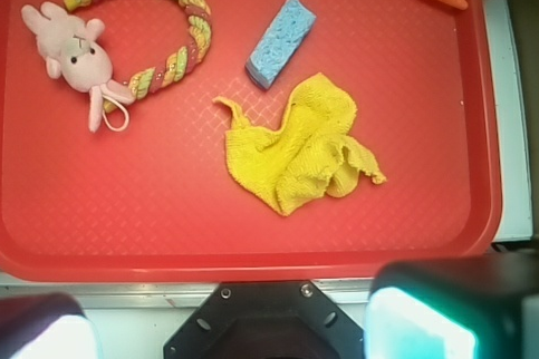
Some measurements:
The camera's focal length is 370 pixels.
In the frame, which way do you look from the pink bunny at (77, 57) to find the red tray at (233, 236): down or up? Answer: down
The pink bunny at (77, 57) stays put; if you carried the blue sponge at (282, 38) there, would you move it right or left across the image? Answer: left
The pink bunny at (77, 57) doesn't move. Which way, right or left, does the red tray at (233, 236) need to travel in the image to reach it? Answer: left
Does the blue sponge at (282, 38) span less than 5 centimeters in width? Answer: yes
